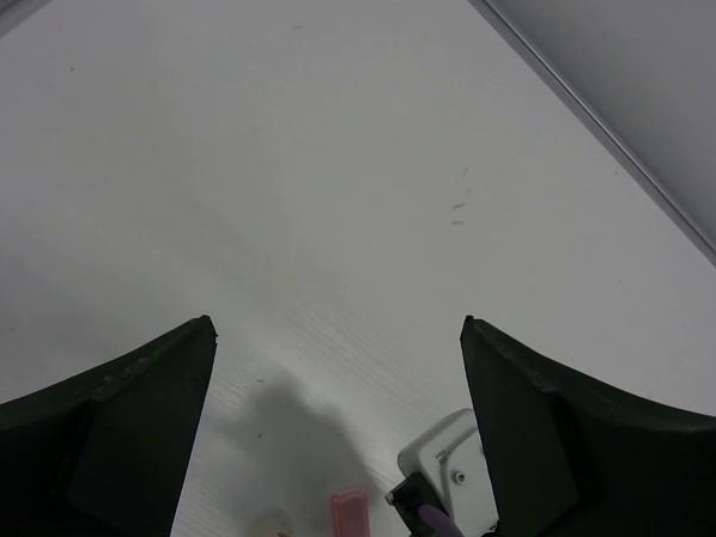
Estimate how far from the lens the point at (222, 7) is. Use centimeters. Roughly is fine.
39 cm
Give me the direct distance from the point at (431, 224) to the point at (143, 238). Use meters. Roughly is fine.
0.25 m
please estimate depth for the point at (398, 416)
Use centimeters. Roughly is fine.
39 cm
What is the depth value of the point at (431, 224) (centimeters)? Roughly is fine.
44 cm
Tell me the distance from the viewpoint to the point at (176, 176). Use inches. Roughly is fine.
14 in
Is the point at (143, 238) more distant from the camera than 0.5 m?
No
